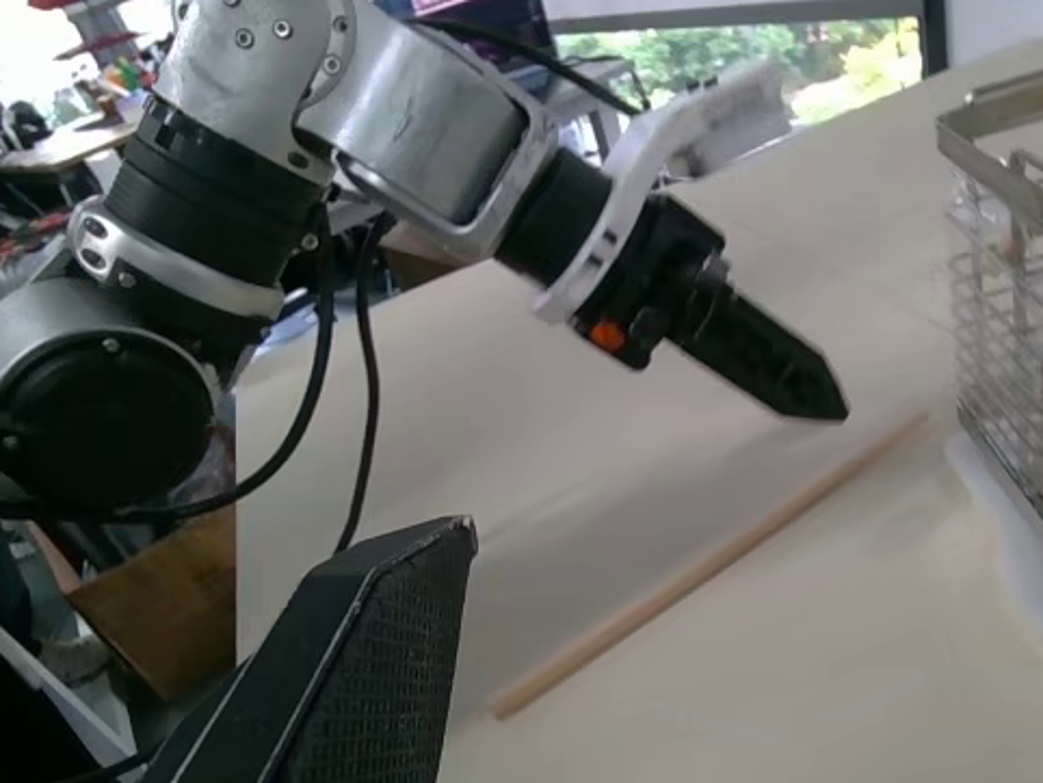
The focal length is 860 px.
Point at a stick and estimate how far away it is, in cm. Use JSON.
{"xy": [630, 619], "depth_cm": 33.9}
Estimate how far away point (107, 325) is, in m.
0.25
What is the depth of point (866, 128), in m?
0.72
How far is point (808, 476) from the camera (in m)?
0.38
